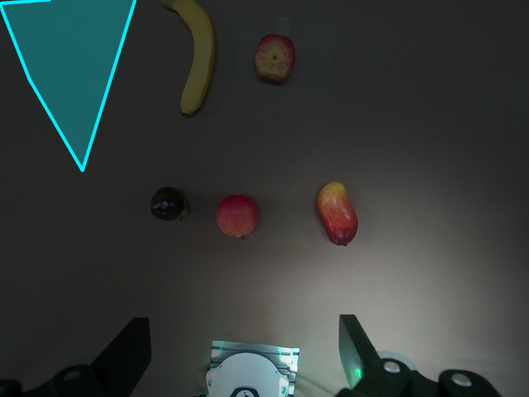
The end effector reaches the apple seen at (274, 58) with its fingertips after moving 2 centimeters right, 26 centimeters up and 36 centimeters forward.
